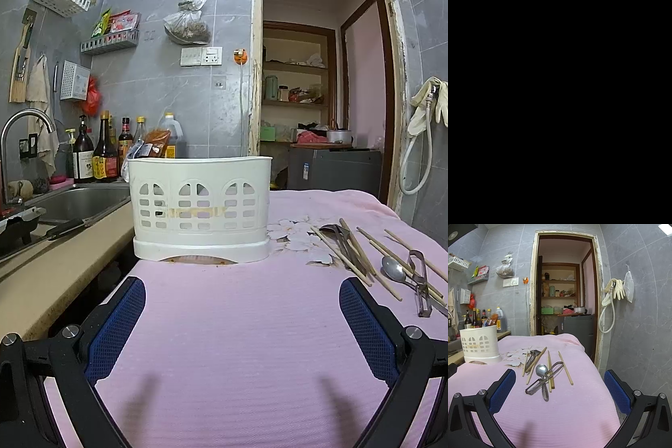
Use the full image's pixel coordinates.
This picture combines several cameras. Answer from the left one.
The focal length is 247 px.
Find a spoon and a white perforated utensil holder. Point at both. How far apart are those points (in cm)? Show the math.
Spoon: pixel (394, 271), depth ≈ 25.9 cm
White perforated utensil holder: pixel (200, 209), depth ≈ 28.6 cm
Gap across the image ≈ 25.0 cm
Depth gap = 28.6 - 25.9 = 2.7 cm
Total distance = √(gap across the image² + depth gap²) = √(25.0² + 2.7²) = 25.1 cm
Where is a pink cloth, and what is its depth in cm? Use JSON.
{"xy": [239, 341], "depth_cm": 17.1}
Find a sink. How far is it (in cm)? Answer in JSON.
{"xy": [78, 203], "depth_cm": 72.7}
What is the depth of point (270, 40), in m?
1.99
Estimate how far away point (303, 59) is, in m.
2.04
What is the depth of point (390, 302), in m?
0.21
